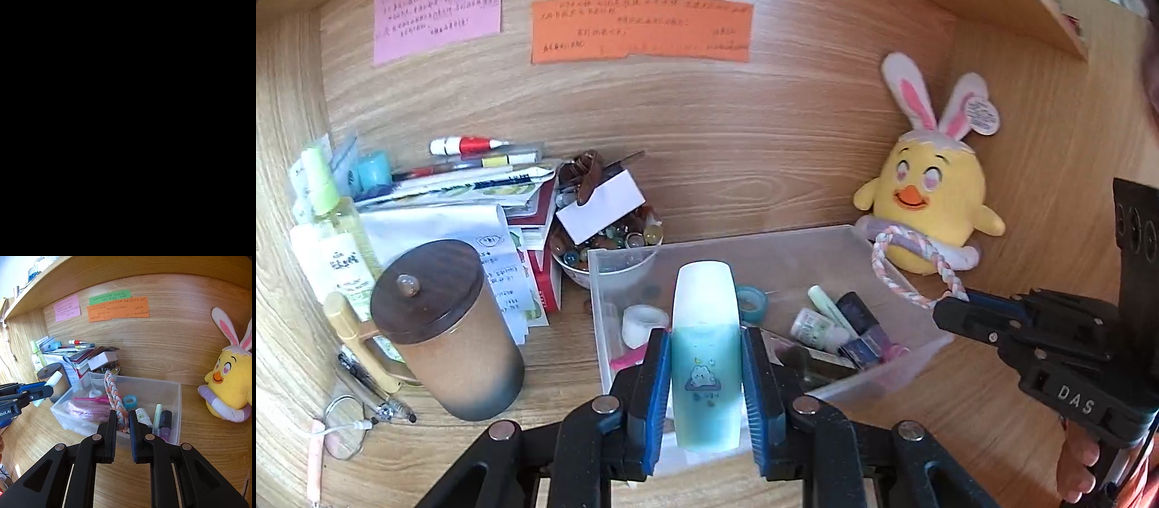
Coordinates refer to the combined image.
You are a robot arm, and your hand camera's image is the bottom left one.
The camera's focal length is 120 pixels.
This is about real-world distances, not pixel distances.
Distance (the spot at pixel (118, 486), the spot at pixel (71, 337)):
508 mm
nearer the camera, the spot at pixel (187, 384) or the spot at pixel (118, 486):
The spot at pixel (118, 486)
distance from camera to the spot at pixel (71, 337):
433 mm
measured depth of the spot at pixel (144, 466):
181 mm
